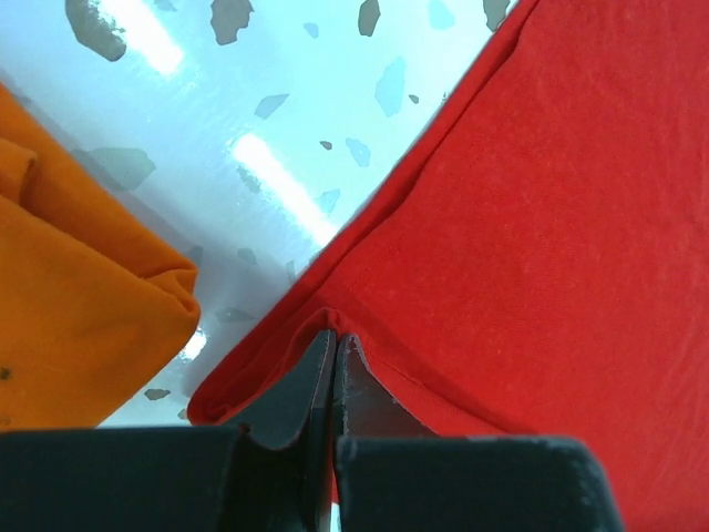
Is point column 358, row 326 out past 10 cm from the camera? Yes
